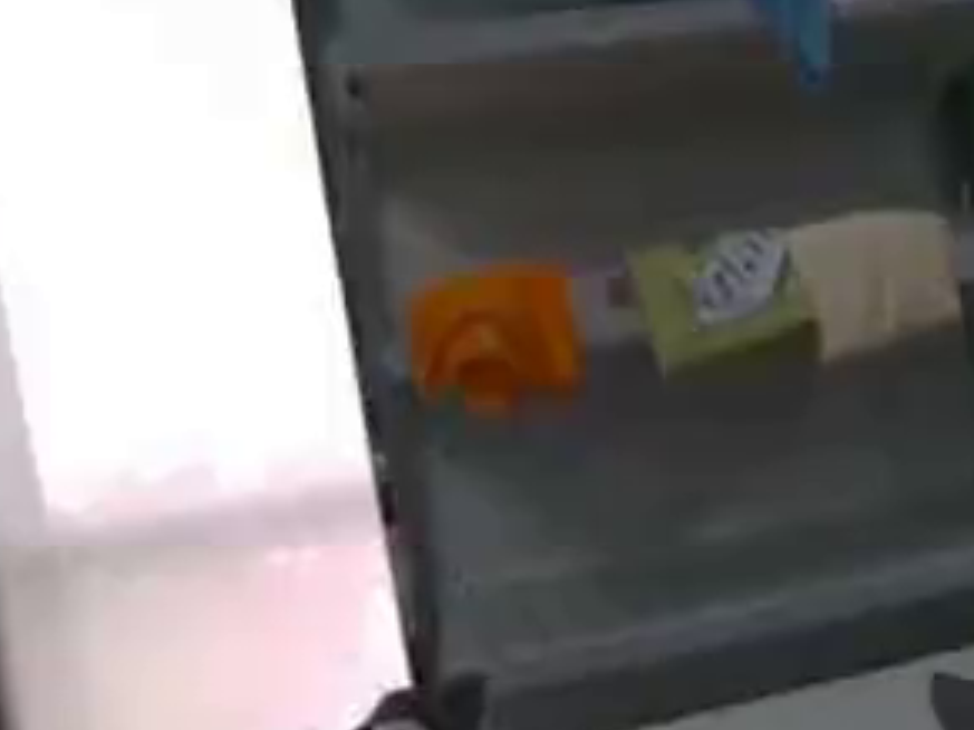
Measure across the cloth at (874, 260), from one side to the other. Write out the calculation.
True span ≈ 15.0 cm
Opposite edges: (861, 216), (898, 337)
Span in pixels = sqrt((898 - 861)^2 + (337 - 216)^2) = 127 px
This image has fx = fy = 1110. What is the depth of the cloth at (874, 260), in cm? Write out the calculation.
Distance = focal length * true span / span in pixels = 1110 * 15.0 / 127 = 131.1 cm
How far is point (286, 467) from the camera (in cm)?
173.6
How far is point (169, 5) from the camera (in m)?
1.704
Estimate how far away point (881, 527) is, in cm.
153.2
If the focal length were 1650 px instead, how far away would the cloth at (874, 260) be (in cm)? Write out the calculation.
Distance = focal length * true span / span in pixels = 1650 * 15.0 / 127 = 194.9 cm
